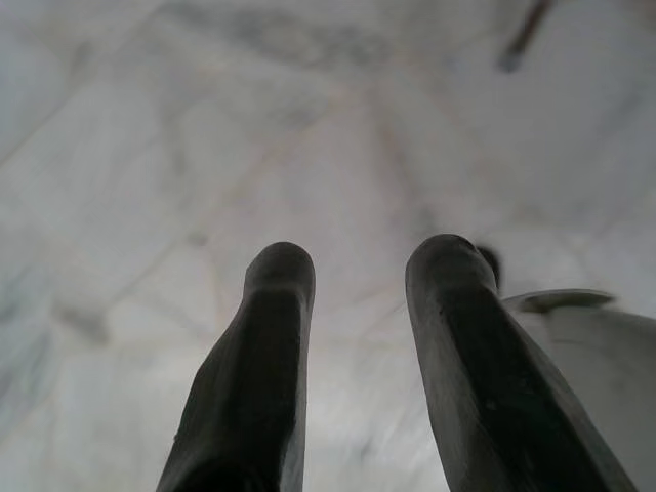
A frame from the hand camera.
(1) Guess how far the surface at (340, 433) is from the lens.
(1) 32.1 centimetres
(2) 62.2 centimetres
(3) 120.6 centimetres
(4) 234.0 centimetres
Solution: (2)
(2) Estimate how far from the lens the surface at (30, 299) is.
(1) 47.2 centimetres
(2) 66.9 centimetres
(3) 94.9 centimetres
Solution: (2)
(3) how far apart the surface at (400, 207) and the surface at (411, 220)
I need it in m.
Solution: 0.025 metres
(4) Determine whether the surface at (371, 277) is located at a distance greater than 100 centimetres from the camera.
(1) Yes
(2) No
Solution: (2)
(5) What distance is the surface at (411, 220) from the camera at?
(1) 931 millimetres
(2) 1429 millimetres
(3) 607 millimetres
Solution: (3)
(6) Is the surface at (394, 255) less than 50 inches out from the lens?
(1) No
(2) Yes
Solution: (2)
